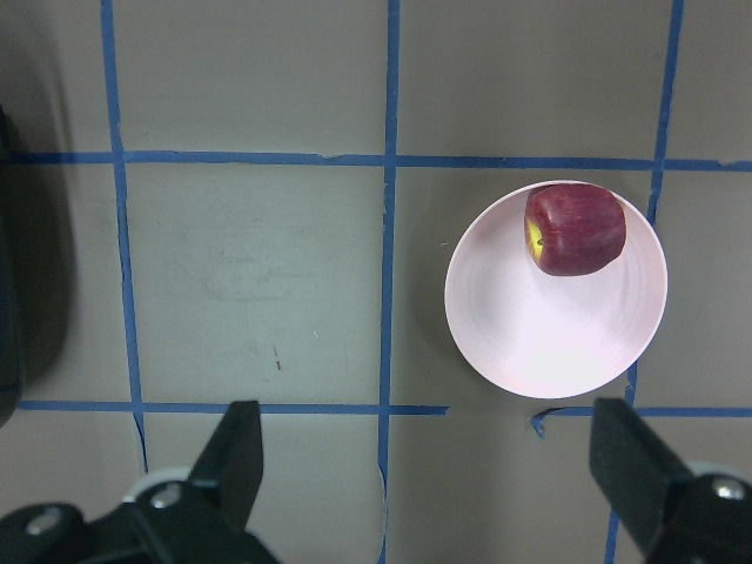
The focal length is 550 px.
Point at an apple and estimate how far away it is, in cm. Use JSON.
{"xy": [576, 226], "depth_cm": 41.9}
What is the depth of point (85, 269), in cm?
49.7
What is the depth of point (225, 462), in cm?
11.2
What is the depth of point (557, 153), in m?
0.48
